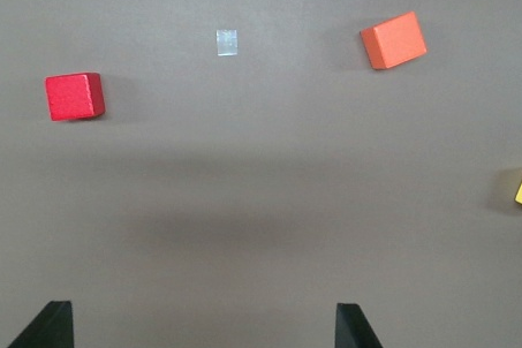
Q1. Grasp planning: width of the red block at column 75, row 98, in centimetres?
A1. around 5.9 cm

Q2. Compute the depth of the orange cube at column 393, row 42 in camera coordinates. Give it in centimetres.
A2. around 49.6 cm

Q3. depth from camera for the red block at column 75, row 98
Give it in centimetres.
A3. around 49.4 cm

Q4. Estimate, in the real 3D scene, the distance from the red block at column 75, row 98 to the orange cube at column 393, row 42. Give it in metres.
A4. around 0.359 m

